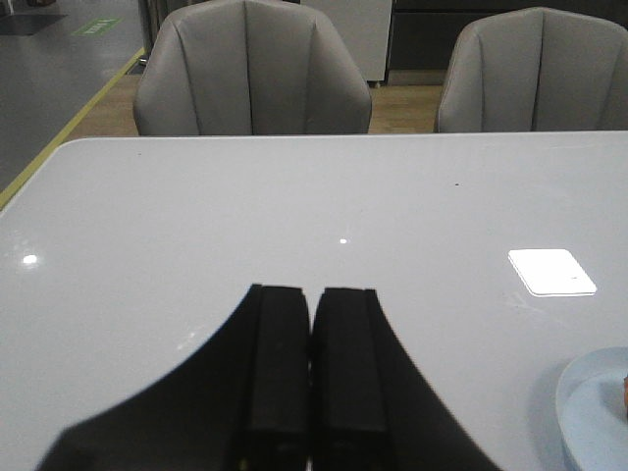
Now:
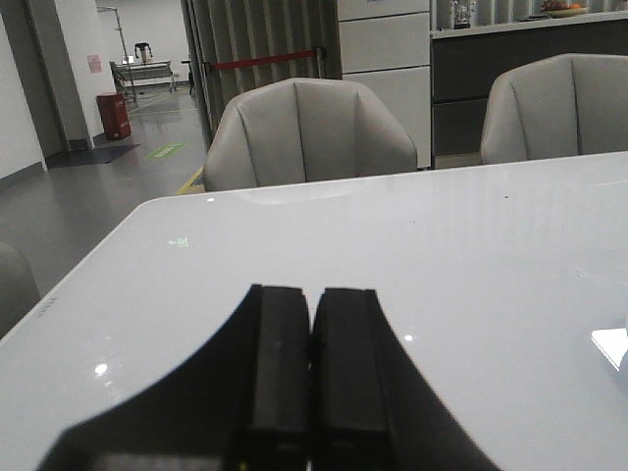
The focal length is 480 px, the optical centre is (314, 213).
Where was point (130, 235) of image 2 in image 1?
[43, 194]
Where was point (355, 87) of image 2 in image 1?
[313, 16]
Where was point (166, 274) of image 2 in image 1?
[83, 260]
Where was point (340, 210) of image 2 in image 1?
[284, 183]
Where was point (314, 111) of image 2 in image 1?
[265, 39]
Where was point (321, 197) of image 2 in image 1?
[265, 160]
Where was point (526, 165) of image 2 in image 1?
[481, 138]
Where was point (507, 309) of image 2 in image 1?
[442, 347]
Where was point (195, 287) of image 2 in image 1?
[116, 283]
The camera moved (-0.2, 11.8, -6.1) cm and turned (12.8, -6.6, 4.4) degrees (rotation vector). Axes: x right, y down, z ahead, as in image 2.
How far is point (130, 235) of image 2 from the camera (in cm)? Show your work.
Match in image 1: (43, 194)
Lens distortion: small
Without the rotation = (43, 194) rotated by (-12.8, 6.6, -4.4) degrees = (111, 319)
Disparity in y = 319 − 235 = 84 px
Pixels from centre = 319 − 213 = 106 px
Depth = (focal length × move down − pixels from centre × move ahead) ÷ disparity = (480 × 11.8 − 106 × (-6.1)) ÷ 84 = (5664 − (-646.6)) ÷ 84 = 6310.6 ÷ 84 = 75.1 cm
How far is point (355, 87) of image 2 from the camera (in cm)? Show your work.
Match in image 1: (313, 16)
Lens distortion: small
Without the rotation = (313, 16) rotated by (-12.8, 6.6, -4.4) degrees = (357, 130)
Disparity in y = 130 − 87 = 43 px
Pixels from centre = 130 − 213 = -83 px
Depth = (focal length × move down − pixels from centre × move ahead) ÷ disparity = (480 × 11.8 − (-83) × (-6.1)) ÷ 43 = (5664 − 506.3) ÷ 43 = 5157.7 ÷ 43 = 119.9 cm
